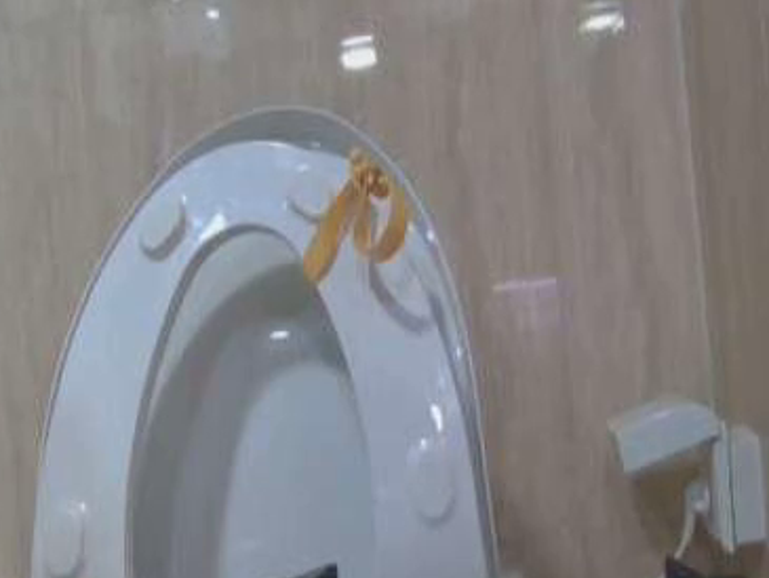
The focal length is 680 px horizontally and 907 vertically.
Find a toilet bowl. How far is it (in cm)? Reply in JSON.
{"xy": [258, 427], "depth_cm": 63.8}
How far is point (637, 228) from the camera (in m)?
0.884
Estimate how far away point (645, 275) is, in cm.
87.9
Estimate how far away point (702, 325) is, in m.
0.871
